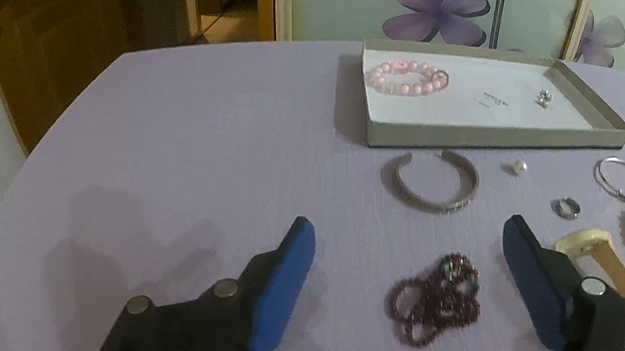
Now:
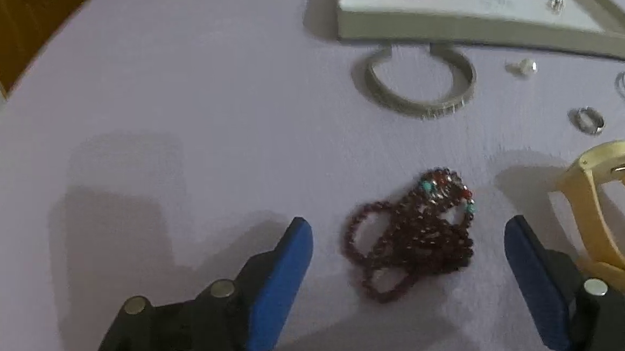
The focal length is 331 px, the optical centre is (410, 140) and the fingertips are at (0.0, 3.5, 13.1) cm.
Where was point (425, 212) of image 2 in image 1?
[445, 285]
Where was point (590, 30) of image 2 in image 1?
[572, 128]
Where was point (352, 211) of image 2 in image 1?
[392, 286]
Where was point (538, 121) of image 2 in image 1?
[527, 212]
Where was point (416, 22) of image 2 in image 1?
[431, 133]
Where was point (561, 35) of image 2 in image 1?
[547, 135]
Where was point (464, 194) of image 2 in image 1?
[473, 272]
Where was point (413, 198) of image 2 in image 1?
[436, 276]
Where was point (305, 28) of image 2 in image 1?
[335, 129]
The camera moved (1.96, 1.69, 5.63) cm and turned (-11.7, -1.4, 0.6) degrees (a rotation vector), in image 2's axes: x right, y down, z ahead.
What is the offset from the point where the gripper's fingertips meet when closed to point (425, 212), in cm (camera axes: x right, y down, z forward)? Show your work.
Match in image 1: (445, 285)
Lens distortion: too large to triangulate
Estimated depth ≈ 13.6 cm
Right of the camera = (x - centre x) · depth / focal length = (425 - 410) · 13.6 / 331 = 0.6 cm
Down from the camera = (y - centre y) · depth / focal length = (212 - 140) · 13.6 / 331 = 3.0 cm
Offset = (right, down, depth) - fingertips = (0.6, 3.0, 13.6) - (0.0, 3.5, 13.1) = (0.6, -0.5, 0.5) cm
Would the fingertips close on that exact spot? maybe
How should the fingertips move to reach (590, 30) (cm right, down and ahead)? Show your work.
Match in image 1: (572, 128)
Lens distortion: too large to triangulate
Estimated depth ≈ 23.0 cm
Right of the camera ≈ 14.6 cm
Down from the camera ≈ -8.9 cm
Offset = (right, down, depth) - fingertips = (14.6, -8.9, 23.0) - (0.0, 3.5, 13.1) = (14.6, -12.4, 9.9) cm
Would the fingertips close on that exact spot? no
